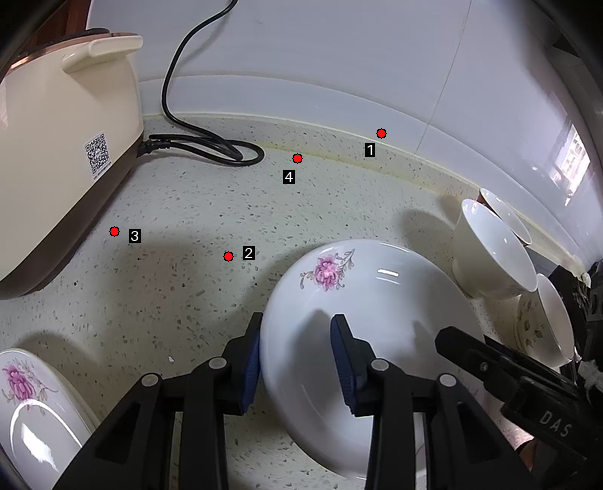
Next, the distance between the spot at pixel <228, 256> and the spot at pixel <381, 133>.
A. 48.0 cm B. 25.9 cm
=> B. 25.9 cm
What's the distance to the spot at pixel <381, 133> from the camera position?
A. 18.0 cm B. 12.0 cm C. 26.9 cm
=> C. 26.9 cm
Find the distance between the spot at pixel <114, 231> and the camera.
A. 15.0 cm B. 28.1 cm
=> A. 15.0 cm
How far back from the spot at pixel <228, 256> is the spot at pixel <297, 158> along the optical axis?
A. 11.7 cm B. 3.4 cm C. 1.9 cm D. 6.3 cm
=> A. 11.7 cm
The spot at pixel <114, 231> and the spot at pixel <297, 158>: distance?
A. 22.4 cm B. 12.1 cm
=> A. 22.4 cm
